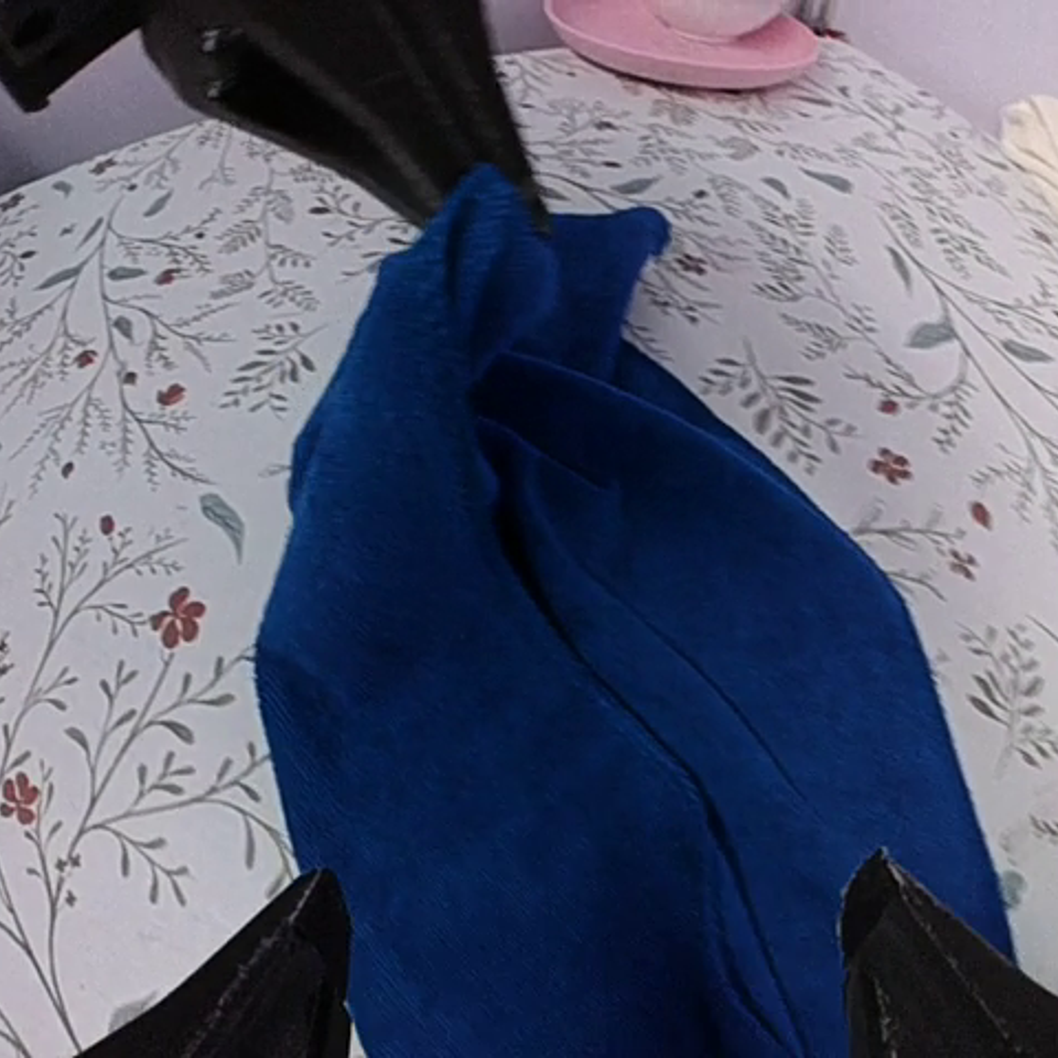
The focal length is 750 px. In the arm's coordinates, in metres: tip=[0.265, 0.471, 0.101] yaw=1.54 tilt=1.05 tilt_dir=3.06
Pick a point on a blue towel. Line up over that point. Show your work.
Blue towel: at (600, 706)
Spot straight below the gripper: (569, 942)
Gap right in the picture ≈ 0.009 m
Gap up in the picture ≈ 0.062 m
Picture right, in the arm's axes = (cos(yaw), sin(yaw)) = (cos(1.54), sin(1.54)) = (0.031, 1.000)
Picture up, in the arm's axes = (-sin(yaw), cos(yaw)) = (-1.000, 0.031)
Move = gap right × picture right + gap up × picture up = 0.009 × (0.031, 1.000) + 0.062 × (-1.000, 0.031) = (-0.062, 0.011) m
Goal = tip + move = (0.265, 0.471) + (-0.062, 0.011) = (0.203, 0.482) m
Length of the move = √((-0.062)² + 0.011²) = 0.063 m
Lined up to begin with (within 0.02 m)? 0.063 ≥ 0.02, so no
